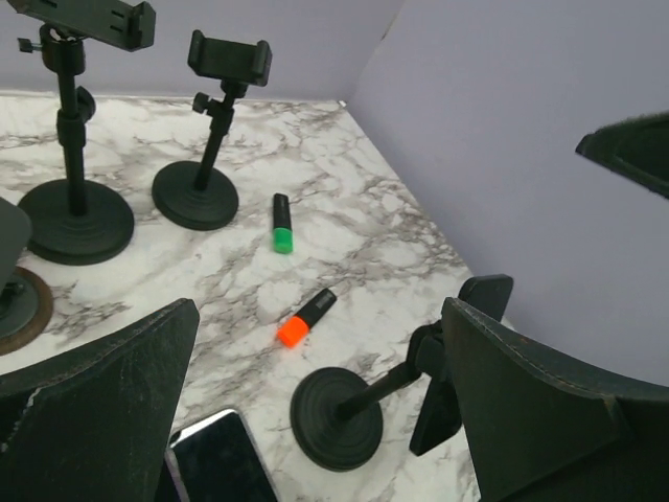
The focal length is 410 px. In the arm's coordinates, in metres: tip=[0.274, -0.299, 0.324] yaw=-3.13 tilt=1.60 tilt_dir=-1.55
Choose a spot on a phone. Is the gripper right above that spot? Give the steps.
Phone: pixel (212, 459)
Where the gripper would land: (172, 484)
Gap right in the picture ≈ 0.030 m
Gap up in the picture ≈ 0.023 m
Picture right, in the arm's axes = (cos(yaw), sin(yaw)) = (cos(-3.13), sin(-3.13)) = (-1.000, -0.012)
Picture up, in the arm's axes = (-sin(yaw), cos(yaw)) = (0.012, -1.000)
Move = gap right * picture right + gap up * picture up = 0.030 * (-1.000, -0.012) + 0.023 * (0.012, -1.000) = (-0.030, -0.023) m
New position = tip + move = (0.274, -0.299) + (-0.030, -0.023) = (0.244, -0.322) m
Length of the move = sqrt((-0.030)^2 + (-0.023)^2) = 0.038 m
Lined up (within 0.02 m)? 0.038 >= 0.02, so no
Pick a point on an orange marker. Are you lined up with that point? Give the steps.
Orange marker: pixel (296, 328)
Where the gripper would land: (172, 484)
Gap right in the picture ≈ 0.099 m
Gap up in the picture ≈ 0.174 m
Picture right, in the arm's axes = (cos(yaw), sin(yaw)) = (cos(-3.13), sin(-3.13)) = (-1.000, -0.012)
Picture up, in the arm's axes = (-sin(yaw), cos(yaw)) = (0.012, -1.000)
Move = gap right * picture right + gap up * picture up = 0.099 * (-1.000, -0.012) + 0.174 * (0.012, -1.000) = (-0.097, -0.175) m
New position = tip + move = (0.274, -0.299) + (-0.097, -0.175) = (0.177, -0.474) m
Length of the move = sqrt((-0.097)^2 + (-0.175)^2) = 0.200 m
Lined up (within 0.02 m)? 0.200 >= 0.02, so no
